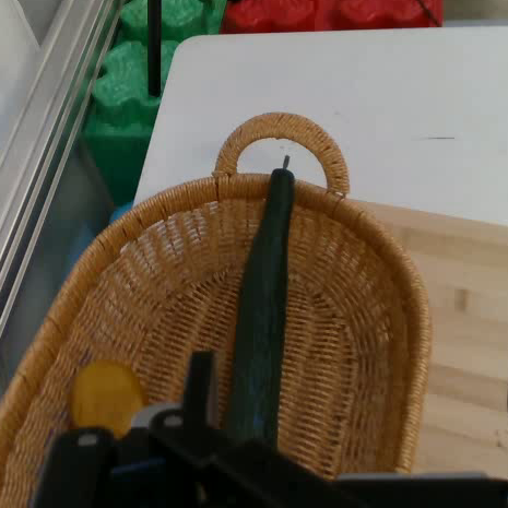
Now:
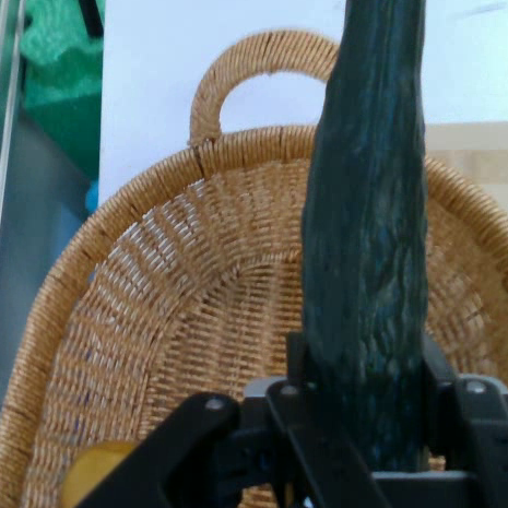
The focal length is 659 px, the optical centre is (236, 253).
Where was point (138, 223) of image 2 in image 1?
[164, 221]
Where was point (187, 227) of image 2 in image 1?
[197, 234]
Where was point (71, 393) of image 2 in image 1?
[89, 327]
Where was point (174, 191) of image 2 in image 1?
[194, 205]
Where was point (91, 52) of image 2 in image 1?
[147, 106]
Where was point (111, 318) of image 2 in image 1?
[128, 285]
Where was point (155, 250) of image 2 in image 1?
[170, 245]
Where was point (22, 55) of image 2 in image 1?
[92, 95]
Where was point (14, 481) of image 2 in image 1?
[40, 371]
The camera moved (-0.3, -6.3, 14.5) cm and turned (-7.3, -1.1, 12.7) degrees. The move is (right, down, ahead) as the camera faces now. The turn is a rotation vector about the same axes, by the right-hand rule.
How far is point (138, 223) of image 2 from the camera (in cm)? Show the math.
In image 1: (164, 221)
Lens distortion: small
With the camera's turn undone = (164, 221) rotated by (7.3, 1.1, -12.7) degrees = (161, 152)
Parallax in y = 152 - 223 = -71 px
Pixels from centre = 152 - 253 = -101 px
Depth = (focal length * move down - pixels from centre * move ahead) / parallax = (659 * (-6.3) - (-101) * 14.5) / (-71) = (-4151.7 - (-1464.5)) / (-71) = -2687.2 / (-71) = 37.8 cm
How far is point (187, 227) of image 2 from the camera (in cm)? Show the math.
In image 1: (197, 234)
Lens distortion: small
With the camera's turn undone = (197, 234) rotated by (7.3, 1.1, -12.7) degrees = (197, 158)
Parallax in y = 158 - 227 = -69 px
Pixels from centre = 158 - 253 = -95 px
Depth = (focal length * move down - pixels from centre * move ahead) / parallax = (659 * (-6.3) - (-95) * 14.5) / (-69) = (-4151.7 - (-1377.5)) / (-69) = -2774.2 / (-69) = 40.2 cm
